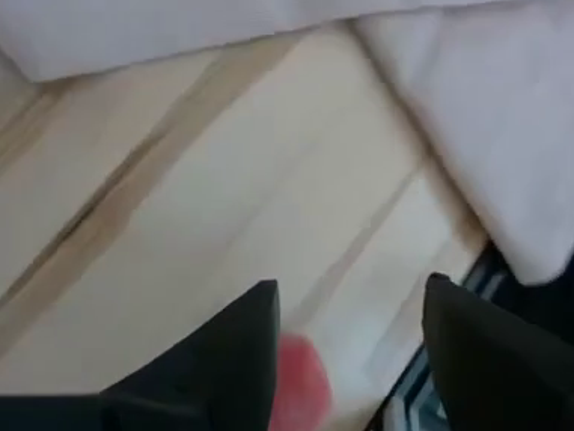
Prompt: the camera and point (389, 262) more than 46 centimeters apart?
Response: No.

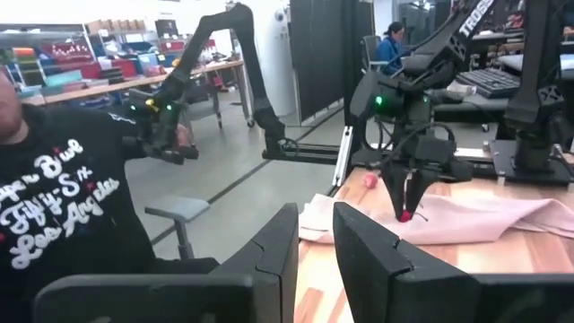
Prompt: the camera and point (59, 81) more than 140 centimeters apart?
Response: Yes.

